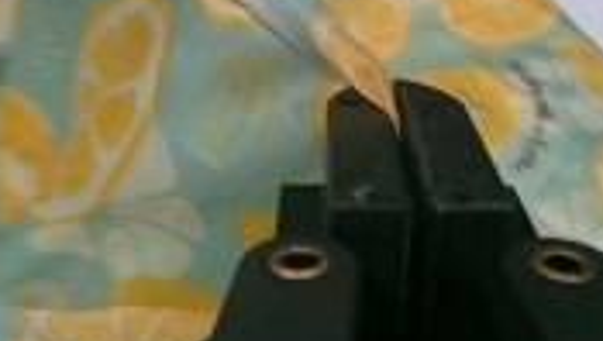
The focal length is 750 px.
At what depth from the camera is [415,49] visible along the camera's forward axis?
29.4 cm

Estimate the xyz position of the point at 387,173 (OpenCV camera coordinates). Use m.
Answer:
(0.010, 0.000, 0.084)

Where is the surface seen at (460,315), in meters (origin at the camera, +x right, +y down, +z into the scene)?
(0.017, 0.015, 0.080)

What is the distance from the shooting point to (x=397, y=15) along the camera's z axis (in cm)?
30.8

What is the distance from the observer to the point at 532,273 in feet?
0.225

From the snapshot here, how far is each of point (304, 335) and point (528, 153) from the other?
0.203 metres

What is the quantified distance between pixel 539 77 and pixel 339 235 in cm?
21.6

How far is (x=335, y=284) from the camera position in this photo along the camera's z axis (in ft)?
0.225

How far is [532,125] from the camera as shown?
25.7cm

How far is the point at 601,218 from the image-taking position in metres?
0.229

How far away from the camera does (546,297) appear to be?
65 mm

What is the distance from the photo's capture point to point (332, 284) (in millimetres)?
69

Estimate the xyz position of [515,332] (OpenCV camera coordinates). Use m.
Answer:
(0.019, 0.014, 0.067)

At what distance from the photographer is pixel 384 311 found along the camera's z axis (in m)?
0.080
